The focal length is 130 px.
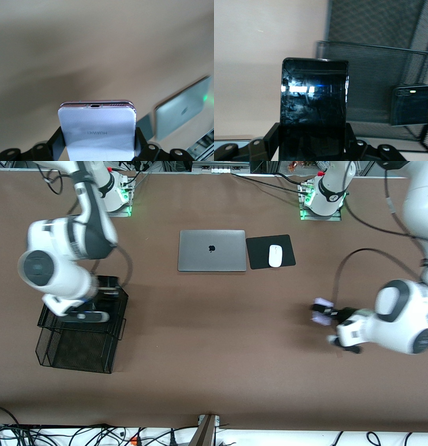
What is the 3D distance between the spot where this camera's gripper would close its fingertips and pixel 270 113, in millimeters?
276

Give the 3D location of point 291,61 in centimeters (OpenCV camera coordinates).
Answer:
(-3.4, -2.2, 14.8)

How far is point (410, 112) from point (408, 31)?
211 mm

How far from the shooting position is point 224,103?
1.249 ft

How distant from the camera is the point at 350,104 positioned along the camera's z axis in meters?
0.381

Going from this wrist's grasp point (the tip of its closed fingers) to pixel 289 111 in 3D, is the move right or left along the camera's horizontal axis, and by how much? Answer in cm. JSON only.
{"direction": "left", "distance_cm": 2.6}

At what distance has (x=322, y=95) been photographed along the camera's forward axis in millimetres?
150

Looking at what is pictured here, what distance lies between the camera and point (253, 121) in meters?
0.401

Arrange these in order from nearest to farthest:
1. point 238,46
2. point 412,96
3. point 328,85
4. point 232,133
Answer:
point 328,85
point 412,96
point 238,46
point 232,133

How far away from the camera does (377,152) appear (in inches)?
4.10

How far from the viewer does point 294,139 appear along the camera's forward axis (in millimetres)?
151

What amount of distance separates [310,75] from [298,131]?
0.066m

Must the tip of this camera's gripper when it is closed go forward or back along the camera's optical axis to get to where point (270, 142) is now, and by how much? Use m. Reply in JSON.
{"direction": "back", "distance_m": 0.043}

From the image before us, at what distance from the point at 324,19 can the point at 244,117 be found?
37.1 cm

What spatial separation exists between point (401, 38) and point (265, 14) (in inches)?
14.19

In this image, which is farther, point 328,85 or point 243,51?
point 243,51

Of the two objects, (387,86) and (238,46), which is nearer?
(238,46)

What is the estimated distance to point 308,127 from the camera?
0.151m

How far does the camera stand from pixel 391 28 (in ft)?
1.106

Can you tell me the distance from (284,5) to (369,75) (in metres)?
0.283

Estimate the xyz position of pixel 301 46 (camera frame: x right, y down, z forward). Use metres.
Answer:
(-0.053, -0.091, 0.343)

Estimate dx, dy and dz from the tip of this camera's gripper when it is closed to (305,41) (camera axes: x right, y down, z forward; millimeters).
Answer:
(-31, -162, 176)

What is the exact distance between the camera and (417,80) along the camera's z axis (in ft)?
1.106

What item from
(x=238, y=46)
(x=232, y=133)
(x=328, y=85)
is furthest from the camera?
(x=232, y=133)

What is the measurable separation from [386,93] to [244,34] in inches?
16.51

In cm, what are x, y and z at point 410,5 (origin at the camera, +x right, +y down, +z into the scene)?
(22.2, -18.9, 32.2)

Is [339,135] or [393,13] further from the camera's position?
[393,13]
